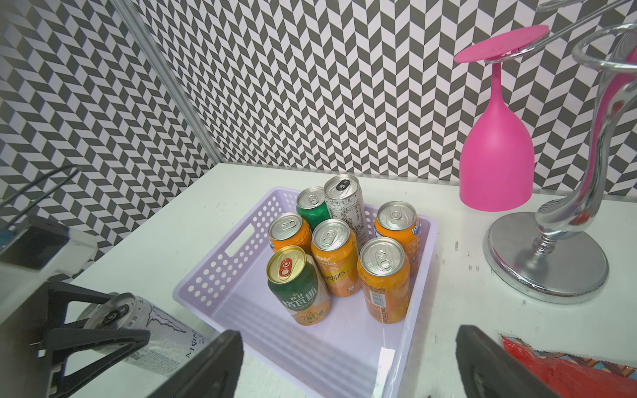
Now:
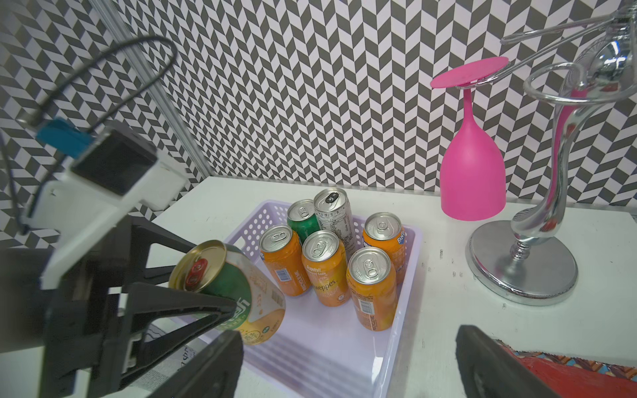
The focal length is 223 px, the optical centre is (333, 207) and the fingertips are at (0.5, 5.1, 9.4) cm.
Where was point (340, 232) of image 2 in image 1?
[351, 221]
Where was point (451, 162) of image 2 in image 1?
[473, 147]
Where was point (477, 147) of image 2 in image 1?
[504, 130]
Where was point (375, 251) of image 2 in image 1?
[388, 241]
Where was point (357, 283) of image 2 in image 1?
[368, 274]
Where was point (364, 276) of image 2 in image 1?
[376, 267]
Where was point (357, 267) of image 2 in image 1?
[368, 258]
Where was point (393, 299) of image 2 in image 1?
[406, 292]
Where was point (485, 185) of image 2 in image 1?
[511, 173]
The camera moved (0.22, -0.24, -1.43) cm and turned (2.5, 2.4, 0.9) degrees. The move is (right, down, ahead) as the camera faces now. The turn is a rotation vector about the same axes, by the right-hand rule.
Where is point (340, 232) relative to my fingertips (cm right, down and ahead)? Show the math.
Same point in image 1: (351, 221)
Lens distortion: small
Without the rotation = (351, 221) rotated by (-2.5, -2.4, -0.9) degrees = (342, 231)
Disparity in x = 342 - 340 = 2 px, too small to triangulate
Estimated depth ≈ 35.1 cm
Right of the camera ≈ 1.1 cm
Down from the camera ≈ 3.7 cm
From the fingertips = (right, down, depth) - fingertips = (1.1, 3.7, 35.1) - (0.5, 5.1, 9.4) = (0.6, -1.4, 25.7) cm
Between the fingers? no
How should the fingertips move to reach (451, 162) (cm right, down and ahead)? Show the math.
Same point in image 1: (473, 147)
Lens distortion: small
Without the rotation = (473, 147) rotated by (-2.5, -2.4, -0.9) degrees = (458, 157)
Disparity in x = 458 - 451 = 7 px, too small to triangulate
Estimated depth ≈ 28.3 cm
Right of the camera ≈ 14.8 cm
Down from the camera ≈ -5.4 cm
From the fingertips = (right, down, depth) - fingertips = (14.8, -5.4, 28.3) - (0.5, 5.1, 9.4) = (14.3, -10.5, 18.9) cm
Between the fingers? no
